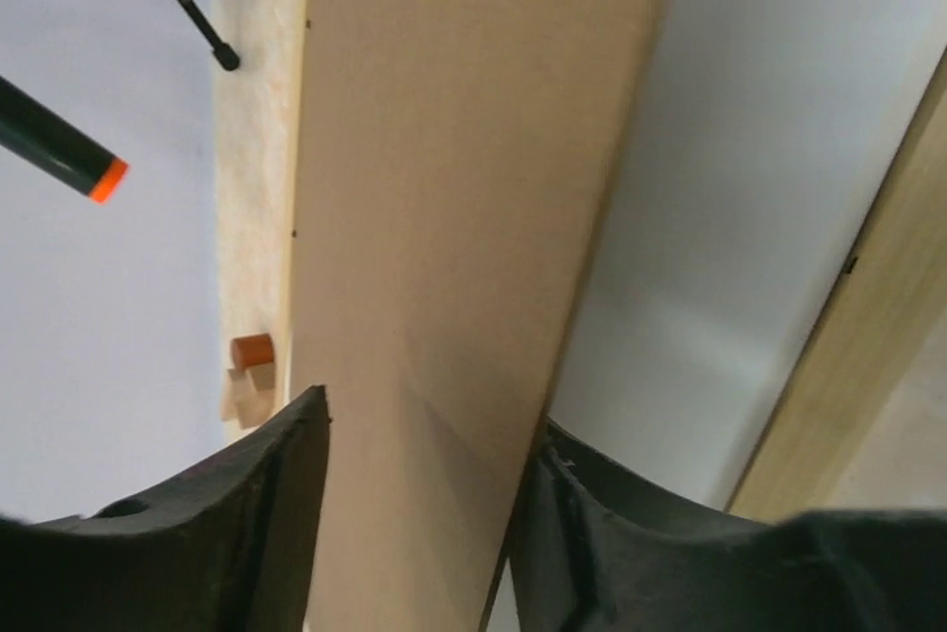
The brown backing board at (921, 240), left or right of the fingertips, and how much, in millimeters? 113 millimeters to the right
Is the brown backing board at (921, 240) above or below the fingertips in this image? above
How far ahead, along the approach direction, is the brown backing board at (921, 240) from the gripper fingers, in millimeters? 12 millimeters
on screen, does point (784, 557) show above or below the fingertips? below
